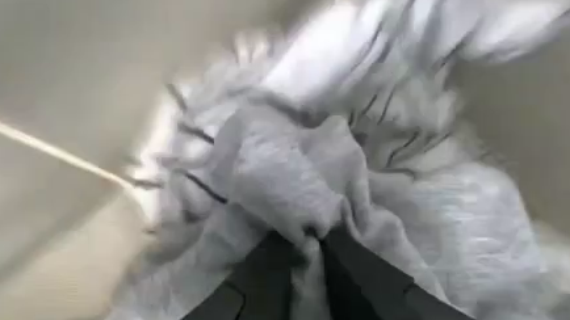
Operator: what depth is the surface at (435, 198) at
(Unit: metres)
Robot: That's 0.129 m.
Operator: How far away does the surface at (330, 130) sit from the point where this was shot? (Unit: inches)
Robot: Depth: 4.8 in.
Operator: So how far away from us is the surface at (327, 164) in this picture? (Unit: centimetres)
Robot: The depth is 11.2 cm.
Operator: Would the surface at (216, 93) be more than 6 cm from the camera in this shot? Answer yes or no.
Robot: yes
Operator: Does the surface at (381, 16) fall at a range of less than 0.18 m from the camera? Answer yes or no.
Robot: yes
